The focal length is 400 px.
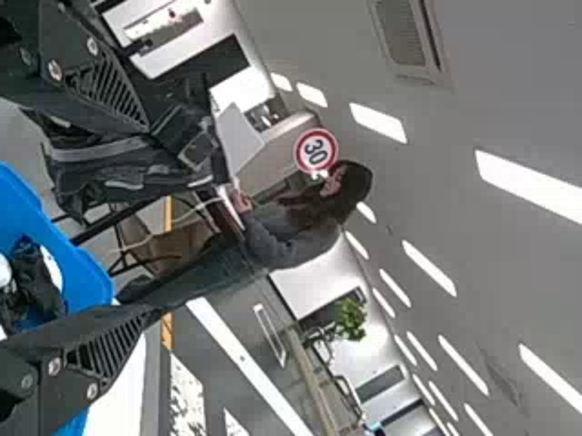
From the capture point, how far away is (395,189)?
5121 millimetres

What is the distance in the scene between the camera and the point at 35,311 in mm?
470

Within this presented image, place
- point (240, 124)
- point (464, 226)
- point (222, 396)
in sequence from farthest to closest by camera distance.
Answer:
1. point (464, 226)
2. point (222, 396)
3. point (240, 124)

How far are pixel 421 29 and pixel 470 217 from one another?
5.866 ft

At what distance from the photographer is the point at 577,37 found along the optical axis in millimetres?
1892

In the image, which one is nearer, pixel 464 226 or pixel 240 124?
pixel 240 124

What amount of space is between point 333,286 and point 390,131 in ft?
15.425

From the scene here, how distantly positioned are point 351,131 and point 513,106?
319.5cm

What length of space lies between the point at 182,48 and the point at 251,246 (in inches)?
267.10

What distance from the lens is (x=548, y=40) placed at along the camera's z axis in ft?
6.680

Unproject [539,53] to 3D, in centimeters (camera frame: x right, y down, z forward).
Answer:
(132.9, -88.4, 212.7)

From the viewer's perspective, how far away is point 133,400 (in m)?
0.631

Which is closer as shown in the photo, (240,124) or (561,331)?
(240,124)

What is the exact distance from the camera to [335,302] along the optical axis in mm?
8407

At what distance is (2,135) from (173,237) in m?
1.249

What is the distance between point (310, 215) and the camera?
1.923 meters

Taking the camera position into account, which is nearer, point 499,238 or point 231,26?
point 499,238

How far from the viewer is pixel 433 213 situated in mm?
4441

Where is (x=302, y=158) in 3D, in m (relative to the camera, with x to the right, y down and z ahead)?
(0.116, -0.604, 4.044)

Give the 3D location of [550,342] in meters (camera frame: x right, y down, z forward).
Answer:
(2.306, 1.113, 3.548)

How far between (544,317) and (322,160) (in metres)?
2.446

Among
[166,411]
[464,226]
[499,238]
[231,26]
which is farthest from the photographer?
[231,26]

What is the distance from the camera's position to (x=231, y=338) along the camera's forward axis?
4.130 m
